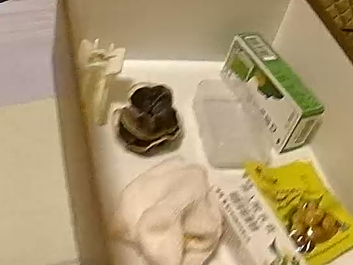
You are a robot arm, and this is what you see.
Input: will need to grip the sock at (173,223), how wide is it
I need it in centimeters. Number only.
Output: 7.0
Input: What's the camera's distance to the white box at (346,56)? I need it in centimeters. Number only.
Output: 40.5
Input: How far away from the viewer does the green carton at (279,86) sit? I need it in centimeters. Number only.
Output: 43.6
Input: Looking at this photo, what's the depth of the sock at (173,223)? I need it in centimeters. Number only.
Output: 32.5
